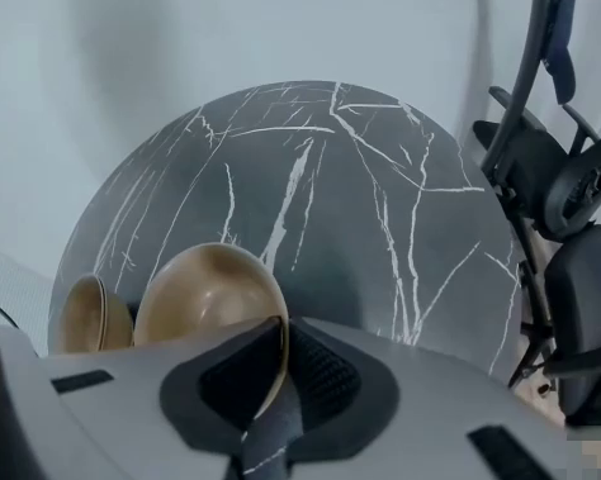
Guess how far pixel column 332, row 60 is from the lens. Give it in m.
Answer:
0.377 metres
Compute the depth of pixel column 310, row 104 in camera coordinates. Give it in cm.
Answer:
29.4 centimetres
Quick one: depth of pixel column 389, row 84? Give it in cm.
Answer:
44.9 centimetres
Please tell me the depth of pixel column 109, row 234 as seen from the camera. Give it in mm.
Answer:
245 millimetres
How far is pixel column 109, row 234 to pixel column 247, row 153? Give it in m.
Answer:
0.286 metres
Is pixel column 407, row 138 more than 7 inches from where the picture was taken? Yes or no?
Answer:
yes
